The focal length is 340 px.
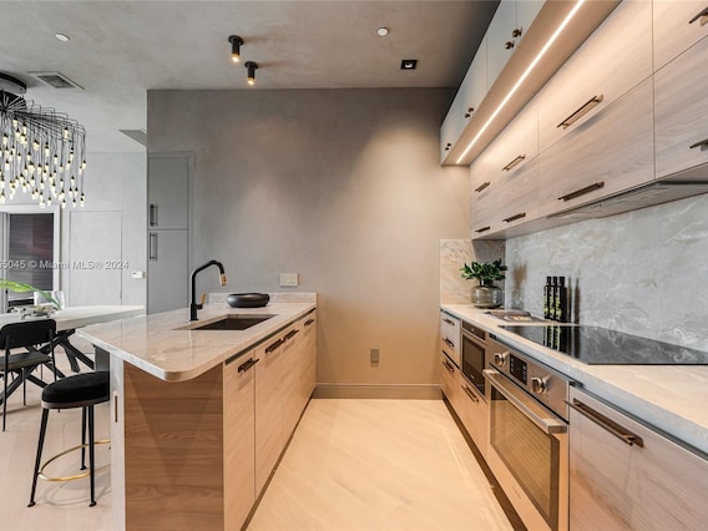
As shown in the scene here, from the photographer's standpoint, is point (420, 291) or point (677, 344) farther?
point (420, 291)

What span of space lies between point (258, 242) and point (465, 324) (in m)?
2.06

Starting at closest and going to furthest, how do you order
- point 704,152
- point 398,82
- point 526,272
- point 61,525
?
point 704,152 < point 61,525 < point 526,272 < point 398,82

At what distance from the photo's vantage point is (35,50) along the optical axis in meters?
2.81

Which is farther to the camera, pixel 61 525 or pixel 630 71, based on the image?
pixel 61 525

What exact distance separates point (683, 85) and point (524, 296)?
1.94 meters

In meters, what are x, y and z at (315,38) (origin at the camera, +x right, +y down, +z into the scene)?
(-0.28, -1.69, 2.57)

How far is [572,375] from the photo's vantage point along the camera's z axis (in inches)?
42.2

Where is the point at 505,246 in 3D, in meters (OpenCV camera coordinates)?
(1.42, -0.18, 3.16)

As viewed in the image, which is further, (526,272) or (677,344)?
(526,272)

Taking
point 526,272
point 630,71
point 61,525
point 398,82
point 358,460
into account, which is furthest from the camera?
point 398,82

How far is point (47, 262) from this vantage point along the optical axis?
522cm

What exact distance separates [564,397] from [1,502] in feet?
8.99

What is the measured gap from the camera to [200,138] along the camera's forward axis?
11.0 ft

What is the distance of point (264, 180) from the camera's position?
3.34 meters

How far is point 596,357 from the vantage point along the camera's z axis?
3.77 ft

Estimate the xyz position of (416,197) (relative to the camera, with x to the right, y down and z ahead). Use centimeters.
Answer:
(60, -65, 325)

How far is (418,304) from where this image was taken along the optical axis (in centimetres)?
324

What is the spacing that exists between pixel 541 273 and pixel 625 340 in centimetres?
107

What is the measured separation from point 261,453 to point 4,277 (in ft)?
20.1

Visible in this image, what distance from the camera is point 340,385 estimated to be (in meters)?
3.25

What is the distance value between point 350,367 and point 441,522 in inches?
67.4

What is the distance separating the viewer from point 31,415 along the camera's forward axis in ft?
9.74
